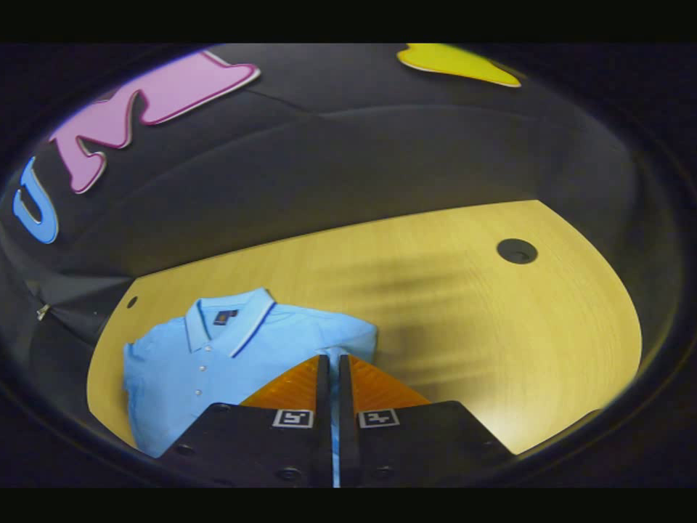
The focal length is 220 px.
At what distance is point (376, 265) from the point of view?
29.5cm

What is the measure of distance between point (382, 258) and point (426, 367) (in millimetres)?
175

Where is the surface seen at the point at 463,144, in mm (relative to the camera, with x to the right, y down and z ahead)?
(173, -199, 235)

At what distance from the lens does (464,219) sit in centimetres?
32.9

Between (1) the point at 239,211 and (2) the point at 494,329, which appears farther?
(1) the point at 239,211

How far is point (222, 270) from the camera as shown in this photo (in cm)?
38.1

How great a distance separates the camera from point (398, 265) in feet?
0.94

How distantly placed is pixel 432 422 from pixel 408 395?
3.2cm

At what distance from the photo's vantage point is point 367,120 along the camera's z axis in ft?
0.69

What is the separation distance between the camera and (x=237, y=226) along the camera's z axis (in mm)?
355

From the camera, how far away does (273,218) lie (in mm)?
353

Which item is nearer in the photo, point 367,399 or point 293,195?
point 367,399

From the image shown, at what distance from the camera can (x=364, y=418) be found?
6.2 cm

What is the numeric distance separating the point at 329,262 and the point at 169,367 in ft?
1.09

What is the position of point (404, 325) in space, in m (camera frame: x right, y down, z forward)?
(0.060, 0.074, 0.218)

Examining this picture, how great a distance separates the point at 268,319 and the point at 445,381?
0.22 m

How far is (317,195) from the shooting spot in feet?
1.05

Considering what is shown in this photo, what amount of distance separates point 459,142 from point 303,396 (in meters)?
0.36

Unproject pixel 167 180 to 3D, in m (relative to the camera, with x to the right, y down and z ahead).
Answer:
(-0.270, -0.153, 0.217)

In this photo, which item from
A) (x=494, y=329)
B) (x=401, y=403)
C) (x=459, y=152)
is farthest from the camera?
(x=459, y=152)

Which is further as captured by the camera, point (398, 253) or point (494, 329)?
point (398, 253)

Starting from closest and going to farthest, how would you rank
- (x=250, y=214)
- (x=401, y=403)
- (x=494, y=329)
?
1. (x=401, y=403)
2. (x=494, y=329)
3. (x=250, y=214)

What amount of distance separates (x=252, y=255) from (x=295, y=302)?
0.577ft
